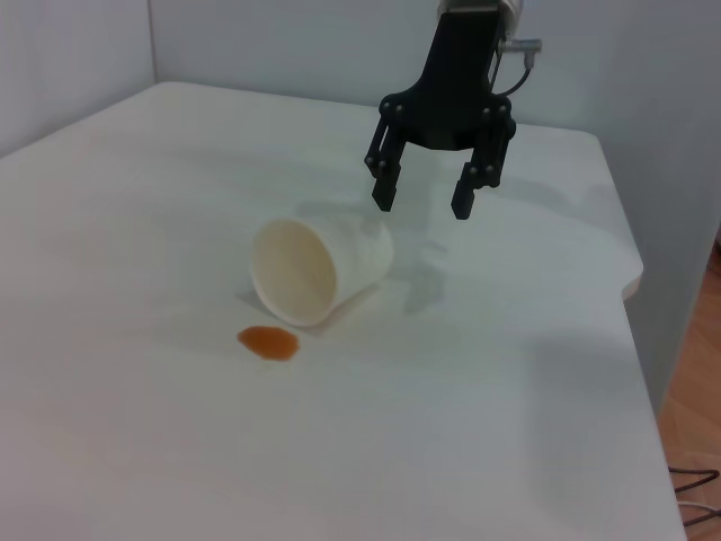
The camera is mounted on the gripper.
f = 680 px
Q: how far away is the point at (26, 445) from the camera in this shot
A. 0.333 metres
B. 0.164 metres
A: A
Q: Seen from the camera, which is farther off, the point at (175, 81) or the white paper cup located at (318, 268)?
A. the point at (175, 81)
B. the white paper cup located at (318, 268)
A: A
Q: Okay, the point at (38, 195) versus the point at (154, 40): which one's closer to the camera?
A. the point at (154, 40)
B. the point at (38, 195)
A: B
